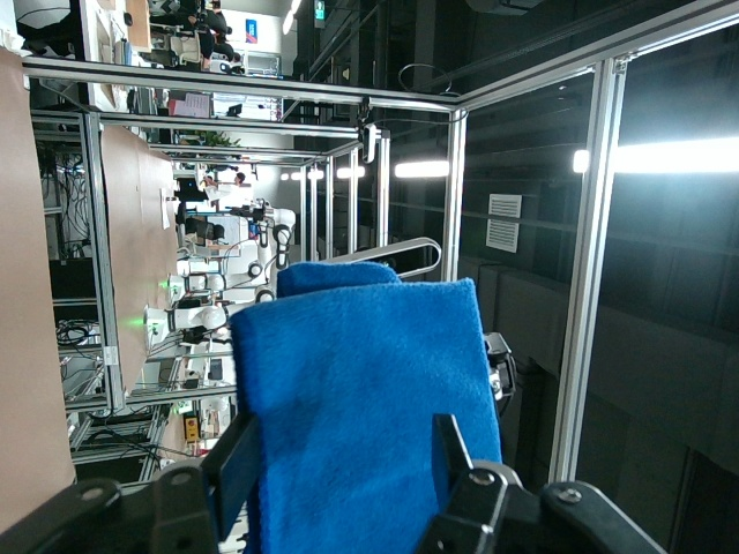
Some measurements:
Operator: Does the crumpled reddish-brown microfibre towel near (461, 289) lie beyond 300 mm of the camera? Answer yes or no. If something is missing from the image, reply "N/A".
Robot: N/A
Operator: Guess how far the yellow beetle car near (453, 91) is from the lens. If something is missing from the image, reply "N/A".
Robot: N/A
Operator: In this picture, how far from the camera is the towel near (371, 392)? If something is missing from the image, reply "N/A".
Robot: 160 mm.
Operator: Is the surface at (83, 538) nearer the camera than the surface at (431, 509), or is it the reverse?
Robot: The surface at (83, 538).
